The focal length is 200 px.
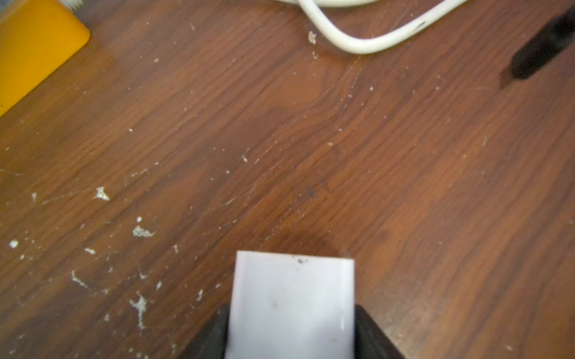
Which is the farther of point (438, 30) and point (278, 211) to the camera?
point (438, 30)

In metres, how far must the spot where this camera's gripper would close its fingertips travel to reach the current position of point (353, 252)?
0.042

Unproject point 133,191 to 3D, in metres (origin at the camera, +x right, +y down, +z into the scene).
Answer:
(-0.093, -0.002, 0.122)

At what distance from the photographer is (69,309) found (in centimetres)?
10.7

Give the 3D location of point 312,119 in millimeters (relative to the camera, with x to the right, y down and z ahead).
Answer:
(16, -44, 127)

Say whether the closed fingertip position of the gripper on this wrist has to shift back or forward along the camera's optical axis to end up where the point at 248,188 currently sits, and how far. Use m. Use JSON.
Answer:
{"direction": "forward", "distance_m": 0.024}

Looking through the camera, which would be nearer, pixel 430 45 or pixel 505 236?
pixel 505 236

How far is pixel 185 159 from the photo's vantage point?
0.411 feet

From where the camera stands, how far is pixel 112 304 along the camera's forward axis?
107 mm

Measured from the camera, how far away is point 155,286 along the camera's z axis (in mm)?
108

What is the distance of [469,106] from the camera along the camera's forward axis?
12.4 centimetres

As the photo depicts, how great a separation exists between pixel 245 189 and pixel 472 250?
0.125 meters

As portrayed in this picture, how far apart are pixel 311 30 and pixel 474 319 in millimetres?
186

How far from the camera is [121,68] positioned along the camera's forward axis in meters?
0.145

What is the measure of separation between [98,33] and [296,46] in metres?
0.152

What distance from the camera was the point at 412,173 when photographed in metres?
0.116

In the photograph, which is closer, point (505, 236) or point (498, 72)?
point (505, 236)

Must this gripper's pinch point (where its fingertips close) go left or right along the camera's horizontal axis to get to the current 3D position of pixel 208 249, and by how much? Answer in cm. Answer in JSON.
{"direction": "left", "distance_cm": 4.4}

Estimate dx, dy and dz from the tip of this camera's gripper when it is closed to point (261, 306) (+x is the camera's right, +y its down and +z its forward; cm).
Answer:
(-1.0, -1.2, -2.1)

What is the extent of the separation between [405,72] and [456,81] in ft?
0.104

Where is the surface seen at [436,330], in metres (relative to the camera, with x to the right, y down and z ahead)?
(0.071, 0.060, 0.096)

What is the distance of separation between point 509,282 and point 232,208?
0.147 meters

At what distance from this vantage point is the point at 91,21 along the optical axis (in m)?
0.157

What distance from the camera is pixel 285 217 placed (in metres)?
0.114

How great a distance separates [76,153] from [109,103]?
0.121 ft
